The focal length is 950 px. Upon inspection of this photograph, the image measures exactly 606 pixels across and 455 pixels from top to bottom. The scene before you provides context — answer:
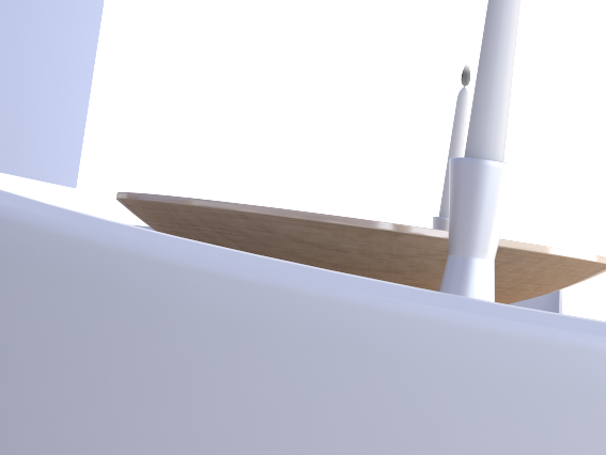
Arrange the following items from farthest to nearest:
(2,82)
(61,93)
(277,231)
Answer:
(61,93)
(2,82)
(277,231)

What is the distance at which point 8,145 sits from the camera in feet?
9.91

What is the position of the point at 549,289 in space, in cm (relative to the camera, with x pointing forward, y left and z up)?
(86, -22, -6)

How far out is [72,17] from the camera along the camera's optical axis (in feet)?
11.1

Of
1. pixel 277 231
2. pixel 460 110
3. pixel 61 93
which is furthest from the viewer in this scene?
pixel 61 93

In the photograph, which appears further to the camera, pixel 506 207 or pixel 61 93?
pixel 61 93

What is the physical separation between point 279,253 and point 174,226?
108 millimetres

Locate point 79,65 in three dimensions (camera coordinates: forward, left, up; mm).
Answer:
(3514, 827, 601)

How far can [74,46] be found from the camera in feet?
11.3

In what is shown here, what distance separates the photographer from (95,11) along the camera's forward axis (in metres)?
3.60

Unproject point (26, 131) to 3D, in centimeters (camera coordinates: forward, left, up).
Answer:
(314, 91, 32)

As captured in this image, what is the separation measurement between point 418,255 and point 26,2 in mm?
2570

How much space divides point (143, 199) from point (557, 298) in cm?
100

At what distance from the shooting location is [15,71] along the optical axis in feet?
9.84

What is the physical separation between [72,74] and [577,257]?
2941 mm

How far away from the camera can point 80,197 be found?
2.43 metres

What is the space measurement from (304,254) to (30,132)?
2.60m

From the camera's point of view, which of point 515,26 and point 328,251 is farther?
point 328,251

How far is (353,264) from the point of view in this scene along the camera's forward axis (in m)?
0.76

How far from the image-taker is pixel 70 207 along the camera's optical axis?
2.37 meters

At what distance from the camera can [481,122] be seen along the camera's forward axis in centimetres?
57

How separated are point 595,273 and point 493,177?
1.13 feet

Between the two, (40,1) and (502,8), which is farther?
(40,1)
